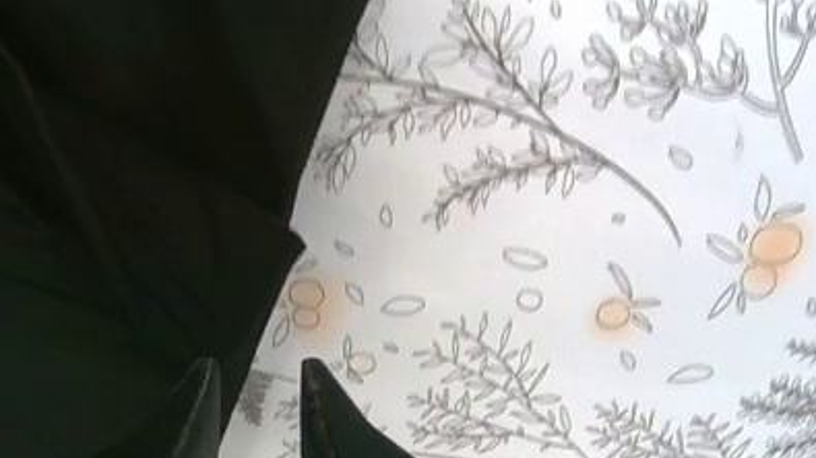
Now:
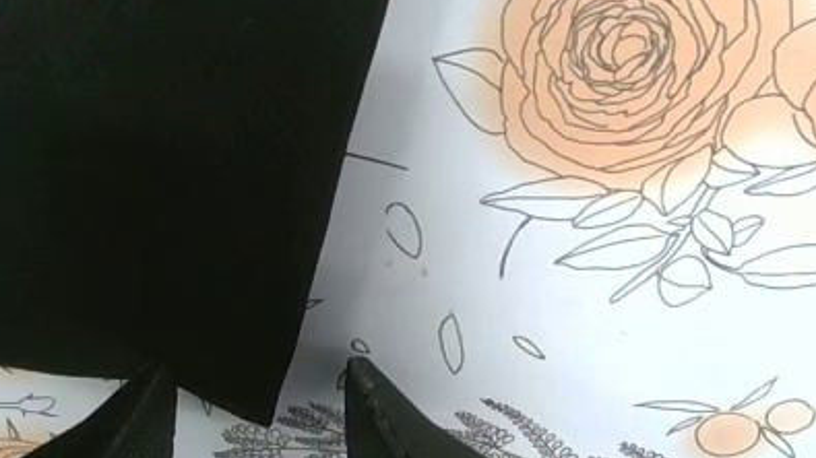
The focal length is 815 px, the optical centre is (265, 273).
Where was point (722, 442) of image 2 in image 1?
out of view
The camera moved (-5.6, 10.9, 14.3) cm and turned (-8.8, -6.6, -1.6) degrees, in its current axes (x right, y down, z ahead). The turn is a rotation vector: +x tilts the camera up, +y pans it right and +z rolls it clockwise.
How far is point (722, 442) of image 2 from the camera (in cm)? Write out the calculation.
Same point in image 1: out of view, so can't triangulate
Estimated depth ~ 15.1 cm
